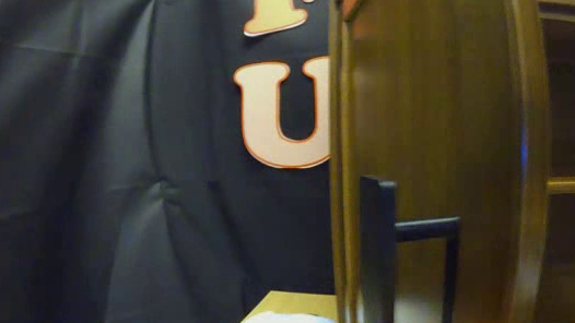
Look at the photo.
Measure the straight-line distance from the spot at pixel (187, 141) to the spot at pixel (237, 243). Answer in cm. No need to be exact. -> 38 cm
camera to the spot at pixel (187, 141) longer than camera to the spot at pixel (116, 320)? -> yes
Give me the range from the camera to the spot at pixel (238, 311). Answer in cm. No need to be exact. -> 104 cm
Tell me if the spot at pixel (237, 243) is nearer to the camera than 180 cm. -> yes
